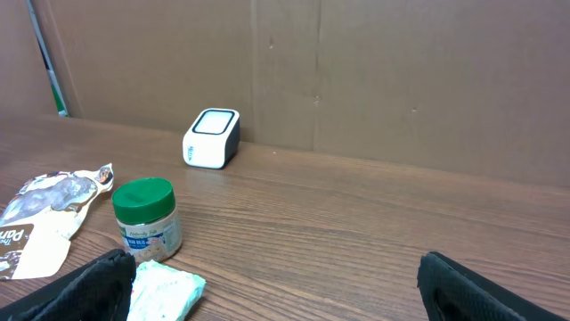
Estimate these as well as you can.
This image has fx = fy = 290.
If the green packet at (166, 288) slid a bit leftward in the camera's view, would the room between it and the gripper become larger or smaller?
larger
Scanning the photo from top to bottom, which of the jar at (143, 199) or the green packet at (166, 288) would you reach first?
the jar
